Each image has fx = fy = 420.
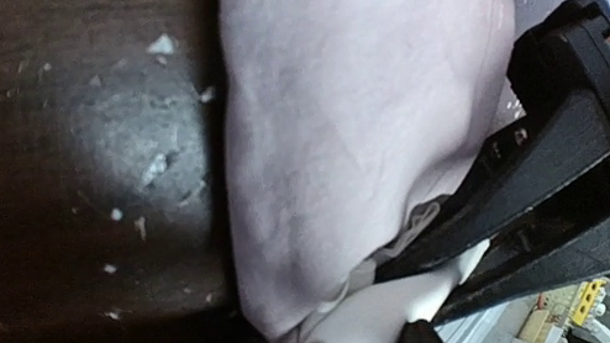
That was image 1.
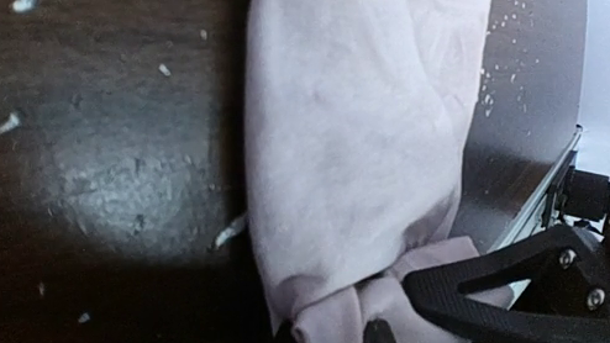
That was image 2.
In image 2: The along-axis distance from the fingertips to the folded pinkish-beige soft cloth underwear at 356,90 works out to 1.8 cm.
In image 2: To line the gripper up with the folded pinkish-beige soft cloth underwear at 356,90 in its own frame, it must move 5.7 cm up.
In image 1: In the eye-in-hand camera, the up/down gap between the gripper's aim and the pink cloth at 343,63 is 6.5 cm up.
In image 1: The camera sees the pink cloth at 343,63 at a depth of 7.6 cm.
